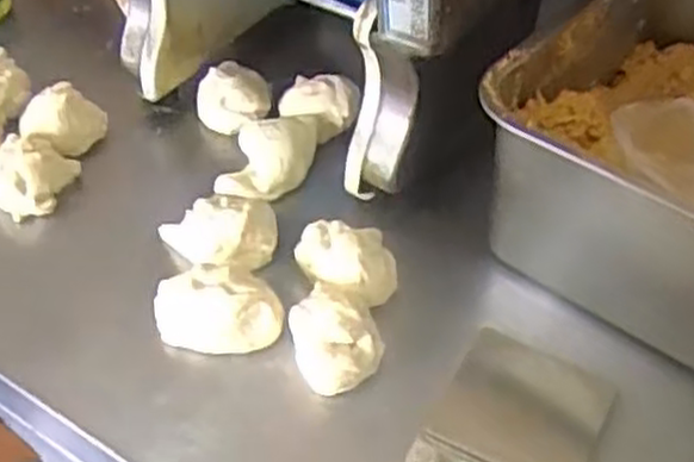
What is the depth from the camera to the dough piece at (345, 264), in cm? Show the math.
Edge pixels: (299, 237), (397, 285)
Physical size across the line of sight ≈ 8.1 cm
Size in pixels = √((397 - 299)² + (285 - 237)²) = 109 px
Focal length ≈ 900 px
Distance = focal length × physical size / size in pixels = 900 × 8.1 / 109 = 66.9 cm
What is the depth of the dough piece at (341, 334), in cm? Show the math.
Edge pixels: (332, 288), (332, 397)
Physical size across the line of sight ≈ 7.6 cm
Size in pixels = 397 - 288 = 109 px
Distance = focal length × physical size / size in pixels = 900 × 7.6 / 109 = 62.8 cm
